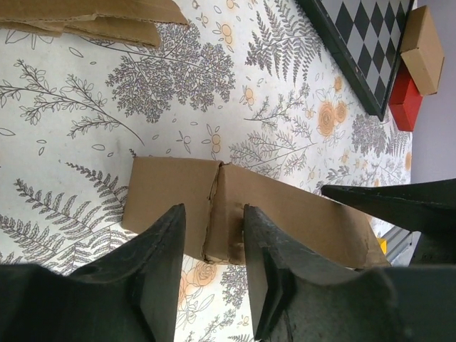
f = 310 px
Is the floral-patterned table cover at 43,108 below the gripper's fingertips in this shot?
no
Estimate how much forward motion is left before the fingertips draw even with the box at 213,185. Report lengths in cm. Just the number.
1.4
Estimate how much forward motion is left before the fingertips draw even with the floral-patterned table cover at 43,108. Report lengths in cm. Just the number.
6.1
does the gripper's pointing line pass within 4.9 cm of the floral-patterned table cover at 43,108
no
